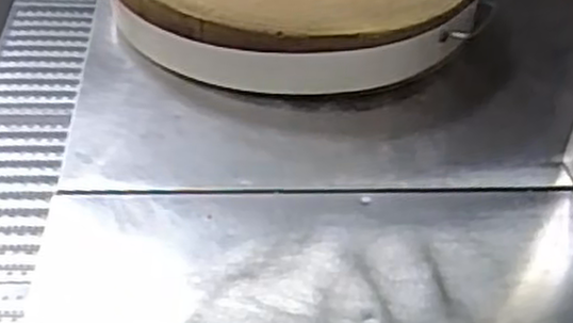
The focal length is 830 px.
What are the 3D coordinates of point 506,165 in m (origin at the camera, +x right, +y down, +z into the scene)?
(0.223, 0.004, 0.838)

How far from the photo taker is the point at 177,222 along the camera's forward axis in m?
0.752

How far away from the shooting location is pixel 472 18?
94.2 cm

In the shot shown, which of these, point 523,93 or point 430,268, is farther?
point 523,93

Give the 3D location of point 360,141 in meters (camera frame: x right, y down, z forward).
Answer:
(0.077, -0.021, 0.858)

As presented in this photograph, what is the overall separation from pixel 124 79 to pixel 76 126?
0.081 meters

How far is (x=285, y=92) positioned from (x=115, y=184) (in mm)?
216

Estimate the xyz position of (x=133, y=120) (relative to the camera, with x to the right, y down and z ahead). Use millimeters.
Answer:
(-155, -41, 840)

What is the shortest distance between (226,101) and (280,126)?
0.072 meters

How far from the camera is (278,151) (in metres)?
0.831

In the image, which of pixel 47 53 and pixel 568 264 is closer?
pixel 568 264

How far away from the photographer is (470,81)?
3.083ft

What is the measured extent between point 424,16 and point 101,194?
39.2cm

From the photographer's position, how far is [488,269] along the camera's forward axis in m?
0.720

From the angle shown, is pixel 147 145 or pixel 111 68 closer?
pixel 147 145

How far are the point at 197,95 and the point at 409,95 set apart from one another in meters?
0.236

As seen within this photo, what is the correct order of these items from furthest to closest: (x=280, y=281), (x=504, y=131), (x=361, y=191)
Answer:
(x=504, y=131) > (x=361, y=191) > (x=280, y=281)

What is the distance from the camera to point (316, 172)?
2.657 ft

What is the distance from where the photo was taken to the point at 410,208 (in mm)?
783

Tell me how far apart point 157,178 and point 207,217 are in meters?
0.071

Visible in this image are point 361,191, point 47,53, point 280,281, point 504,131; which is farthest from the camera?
point 47,53

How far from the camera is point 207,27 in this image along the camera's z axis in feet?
2.816

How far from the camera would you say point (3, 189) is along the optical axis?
1.932 meters
